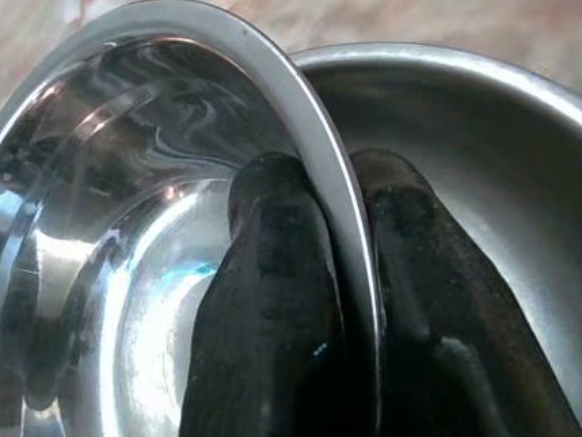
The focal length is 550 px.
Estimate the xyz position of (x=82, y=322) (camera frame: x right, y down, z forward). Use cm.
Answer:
(-6.1, 3.0, 15.7)

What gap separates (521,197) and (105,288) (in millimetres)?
115

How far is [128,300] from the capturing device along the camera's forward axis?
15.5 cm

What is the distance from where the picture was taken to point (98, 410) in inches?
5.94

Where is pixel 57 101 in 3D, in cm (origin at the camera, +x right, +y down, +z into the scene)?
(-5.8, -2.9, 13.5)

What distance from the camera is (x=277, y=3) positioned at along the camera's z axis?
0.730 ft

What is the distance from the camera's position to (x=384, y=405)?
0.207 ft

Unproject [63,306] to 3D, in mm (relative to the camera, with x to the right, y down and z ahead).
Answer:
(-67, 26, 158)

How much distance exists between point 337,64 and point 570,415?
0.302 ft

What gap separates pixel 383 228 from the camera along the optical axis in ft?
0.220

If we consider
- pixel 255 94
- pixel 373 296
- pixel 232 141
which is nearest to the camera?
pixel 373 296

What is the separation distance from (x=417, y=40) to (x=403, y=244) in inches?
4.85

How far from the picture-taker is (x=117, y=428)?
0.148 metres

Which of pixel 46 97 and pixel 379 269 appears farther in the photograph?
pixel 46 97

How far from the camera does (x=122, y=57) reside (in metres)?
0.119

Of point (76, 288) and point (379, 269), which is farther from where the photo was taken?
point (76, 288)

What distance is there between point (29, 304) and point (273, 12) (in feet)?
0.471

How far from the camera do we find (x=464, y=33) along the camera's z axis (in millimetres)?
159

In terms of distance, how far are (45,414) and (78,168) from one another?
0.227ft

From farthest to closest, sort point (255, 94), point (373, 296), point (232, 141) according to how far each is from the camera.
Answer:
point (232, 141)
point (255, 94)
point (373, 296)

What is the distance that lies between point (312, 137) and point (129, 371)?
10.3 centimetres

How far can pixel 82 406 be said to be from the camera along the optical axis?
15.2 cm

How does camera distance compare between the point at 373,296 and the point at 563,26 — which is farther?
the point at 563,26
